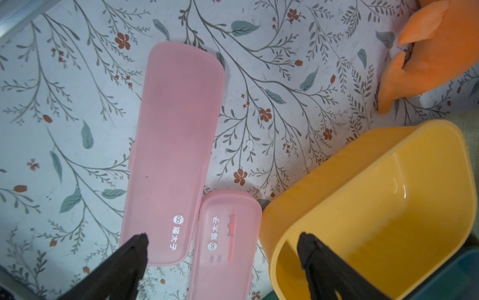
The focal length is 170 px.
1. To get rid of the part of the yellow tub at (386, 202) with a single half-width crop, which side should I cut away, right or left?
right
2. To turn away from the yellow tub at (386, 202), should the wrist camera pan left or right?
left
